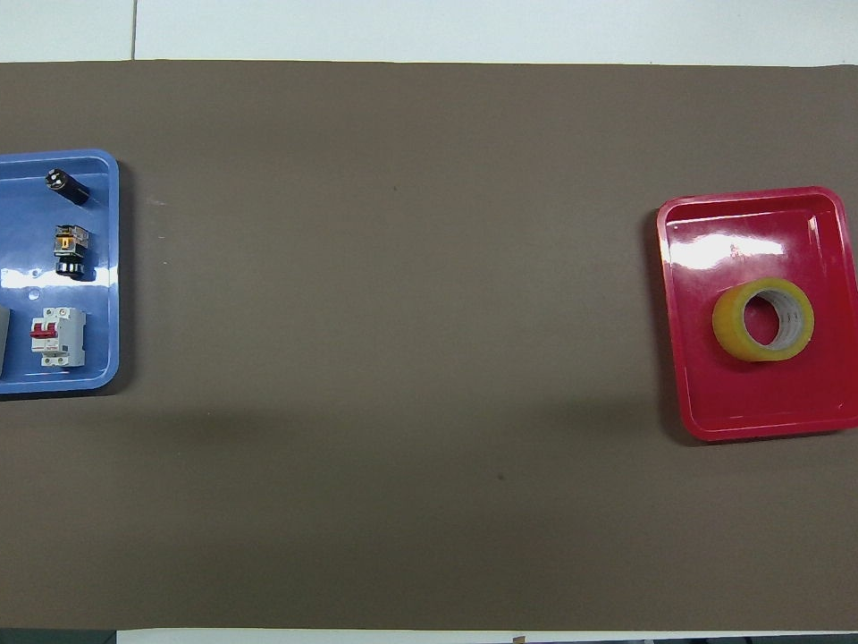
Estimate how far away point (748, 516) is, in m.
0.828
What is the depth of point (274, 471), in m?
0.838
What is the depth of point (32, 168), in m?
0.861
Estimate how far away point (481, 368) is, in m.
0.849
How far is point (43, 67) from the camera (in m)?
0.903
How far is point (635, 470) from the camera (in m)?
0.837
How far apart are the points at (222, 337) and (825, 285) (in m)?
0.842
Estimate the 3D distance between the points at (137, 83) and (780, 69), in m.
0.939
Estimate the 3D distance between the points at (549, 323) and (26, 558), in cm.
77.4
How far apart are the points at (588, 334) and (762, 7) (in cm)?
56.5
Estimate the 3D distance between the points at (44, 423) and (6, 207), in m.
0.314
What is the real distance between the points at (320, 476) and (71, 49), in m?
0.723
